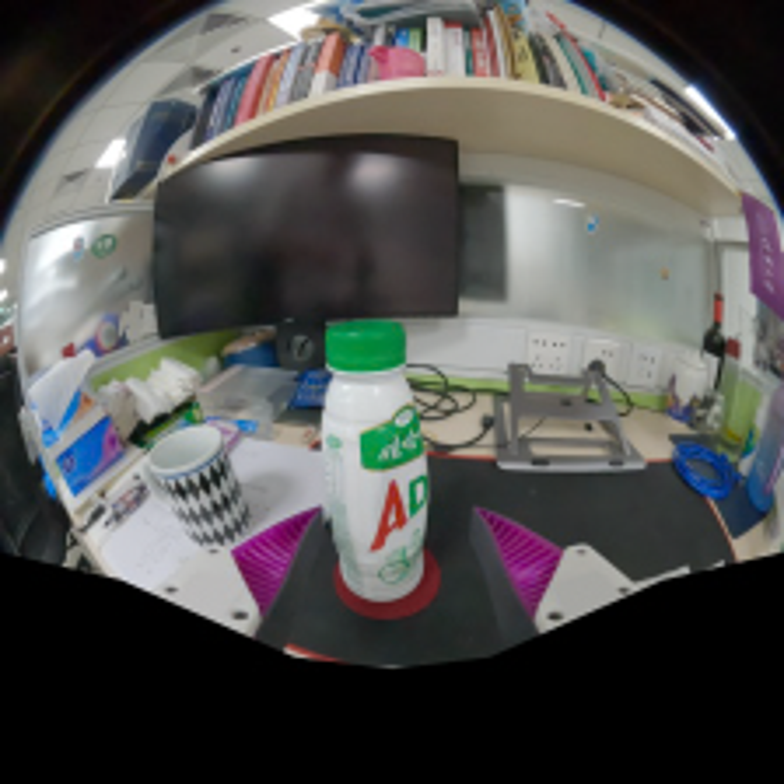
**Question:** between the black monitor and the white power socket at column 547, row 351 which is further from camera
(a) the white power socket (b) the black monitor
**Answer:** a

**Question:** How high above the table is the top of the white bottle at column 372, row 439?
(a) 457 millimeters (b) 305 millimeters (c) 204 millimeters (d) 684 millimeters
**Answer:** c

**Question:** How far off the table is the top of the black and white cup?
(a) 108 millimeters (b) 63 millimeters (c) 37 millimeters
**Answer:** a

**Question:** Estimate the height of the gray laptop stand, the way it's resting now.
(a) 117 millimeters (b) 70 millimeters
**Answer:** b

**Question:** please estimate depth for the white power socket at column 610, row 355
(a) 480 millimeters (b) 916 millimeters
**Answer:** a

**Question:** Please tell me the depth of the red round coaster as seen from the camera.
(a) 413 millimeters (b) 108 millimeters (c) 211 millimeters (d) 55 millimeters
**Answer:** c

